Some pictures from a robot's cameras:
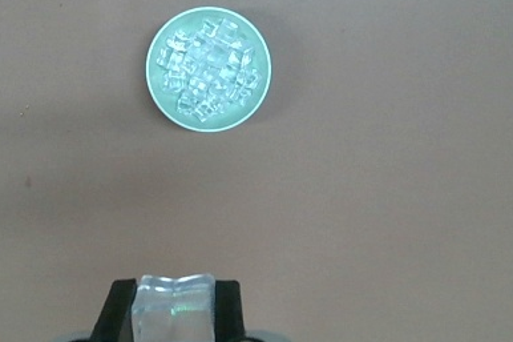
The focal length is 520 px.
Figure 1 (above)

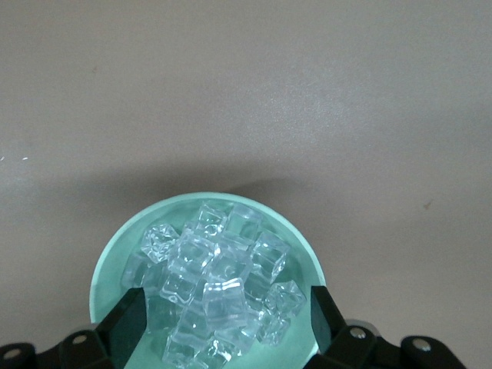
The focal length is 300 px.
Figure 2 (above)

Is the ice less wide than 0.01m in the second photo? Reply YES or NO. NO
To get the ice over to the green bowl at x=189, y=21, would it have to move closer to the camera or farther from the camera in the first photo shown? farther
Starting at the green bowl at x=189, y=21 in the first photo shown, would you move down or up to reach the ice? down
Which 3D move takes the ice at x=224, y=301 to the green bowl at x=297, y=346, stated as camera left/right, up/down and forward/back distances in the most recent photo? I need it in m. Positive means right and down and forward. (+0.046, +0.024, -0.011)
